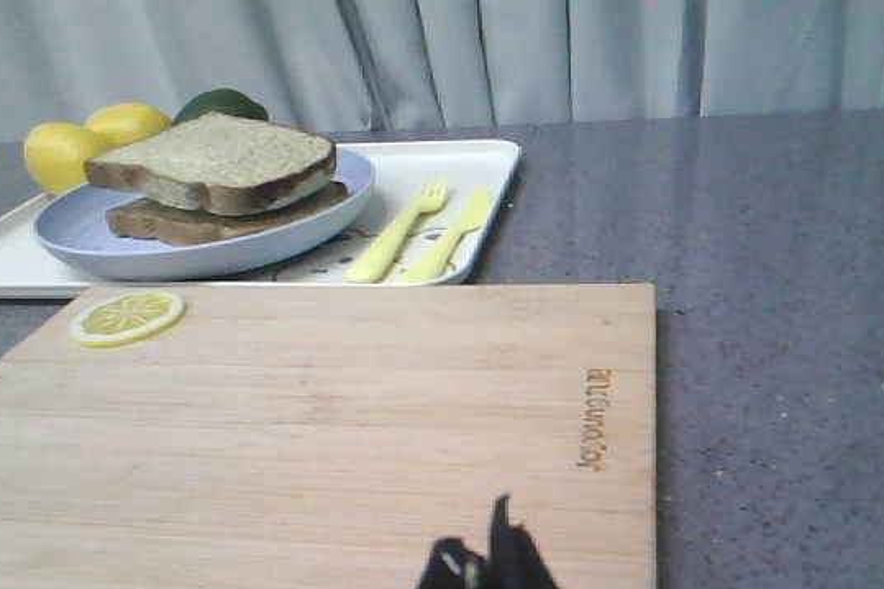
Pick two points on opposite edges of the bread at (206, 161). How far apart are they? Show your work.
Real span ~ 15.0 cm
Edge pixels: (120, 146), (327, 183)
Span in pixels = sqrt((327 - 120)**2 + (183 - 146)**2) = 210 px
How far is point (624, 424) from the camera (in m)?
0.32
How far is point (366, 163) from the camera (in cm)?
58.6
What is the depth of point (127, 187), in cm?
53.1
